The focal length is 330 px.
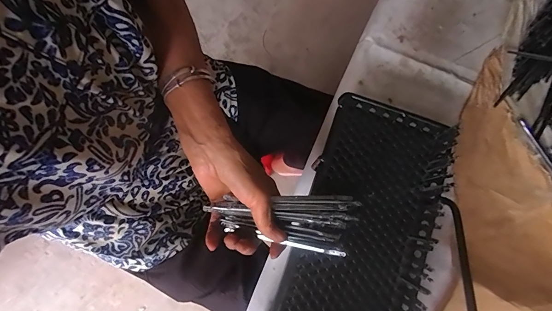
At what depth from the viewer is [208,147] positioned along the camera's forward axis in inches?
12.71

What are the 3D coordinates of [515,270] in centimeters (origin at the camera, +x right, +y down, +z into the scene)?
(32.4, 15.5, 44.5)

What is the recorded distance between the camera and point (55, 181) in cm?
25.9

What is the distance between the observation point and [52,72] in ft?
0.747

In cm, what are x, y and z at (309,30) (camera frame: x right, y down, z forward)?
(12.1, -45.2, 119.1)

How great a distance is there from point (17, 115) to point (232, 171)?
6.76 inches

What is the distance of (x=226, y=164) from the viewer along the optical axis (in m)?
0.322

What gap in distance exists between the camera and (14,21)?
187 millimetres

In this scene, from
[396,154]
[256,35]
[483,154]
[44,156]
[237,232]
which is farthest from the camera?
[256,35]

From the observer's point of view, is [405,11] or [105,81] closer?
[105,81]

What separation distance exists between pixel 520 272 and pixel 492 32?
0.370 metres

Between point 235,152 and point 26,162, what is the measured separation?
163 mm

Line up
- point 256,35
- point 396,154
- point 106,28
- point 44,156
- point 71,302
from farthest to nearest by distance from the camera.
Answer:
point 256,35 > point 71,302 > point 396,154 > point 106,28 > point 44,156

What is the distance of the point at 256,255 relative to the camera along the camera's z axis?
54.2cm

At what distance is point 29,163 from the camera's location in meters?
0.221

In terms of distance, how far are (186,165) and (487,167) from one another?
0.442 meters

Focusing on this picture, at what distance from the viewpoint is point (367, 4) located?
1117 mm

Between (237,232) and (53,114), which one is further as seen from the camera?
(237,232)

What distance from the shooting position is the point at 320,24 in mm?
1188

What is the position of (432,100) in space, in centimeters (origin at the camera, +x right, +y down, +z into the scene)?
(24.4, -8.6, 51.4)

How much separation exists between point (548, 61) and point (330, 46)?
736 mm

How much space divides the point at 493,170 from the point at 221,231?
0.411m

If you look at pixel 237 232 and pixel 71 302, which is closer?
pixel 237 232
